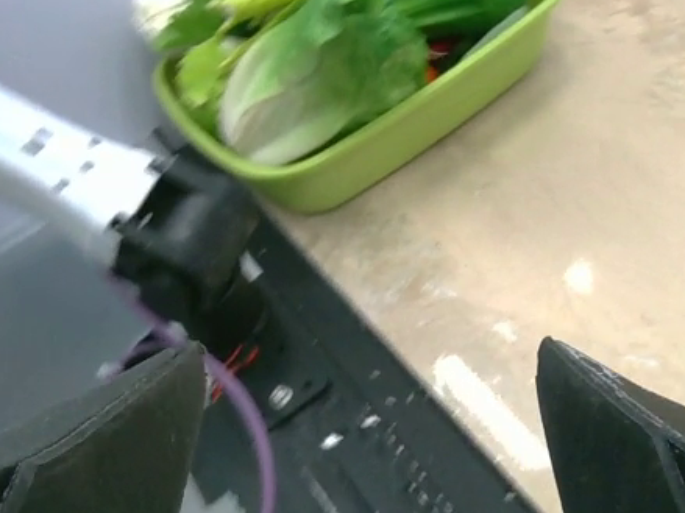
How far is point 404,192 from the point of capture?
1.774ft

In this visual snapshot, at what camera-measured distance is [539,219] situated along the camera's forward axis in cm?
48.4

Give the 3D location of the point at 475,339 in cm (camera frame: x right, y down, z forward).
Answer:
(9.5, 5.9, 43.4)

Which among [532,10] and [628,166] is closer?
[628,166]

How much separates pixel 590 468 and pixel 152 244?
11.86 inches

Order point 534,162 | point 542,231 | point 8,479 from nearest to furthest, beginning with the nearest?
point 8,479 → point 542,231 → point 534,162

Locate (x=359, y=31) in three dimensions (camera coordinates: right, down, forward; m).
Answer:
(0.012, -0.156, 0.432)

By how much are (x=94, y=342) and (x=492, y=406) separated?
333 millimetres

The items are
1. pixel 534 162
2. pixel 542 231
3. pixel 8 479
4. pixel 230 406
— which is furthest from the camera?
pixel 534 162

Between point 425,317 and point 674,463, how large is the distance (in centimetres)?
38.0

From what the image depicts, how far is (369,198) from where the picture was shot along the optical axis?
1.797ft

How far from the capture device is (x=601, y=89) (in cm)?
55.4

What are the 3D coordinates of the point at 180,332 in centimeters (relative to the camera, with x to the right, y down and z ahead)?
(-12.1, 5.8, 46.5)

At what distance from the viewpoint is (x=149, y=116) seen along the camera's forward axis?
0.681 metres

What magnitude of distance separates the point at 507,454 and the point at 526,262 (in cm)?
15.1

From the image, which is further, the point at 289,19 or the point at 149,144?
the point at 149,144

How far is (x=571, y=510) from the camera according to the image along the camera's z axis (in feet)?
0.390

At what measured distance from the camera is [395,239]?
51.1 cm

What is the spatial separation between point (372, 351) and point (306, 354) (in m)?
0.049

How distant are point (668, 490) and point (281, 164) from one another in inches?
17.06

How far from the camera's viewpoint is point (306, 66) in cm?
44.1

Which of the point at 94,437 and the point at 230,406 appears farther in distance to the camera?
the point at 230,406

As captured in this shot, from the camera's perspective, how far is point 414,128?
0.514 metres
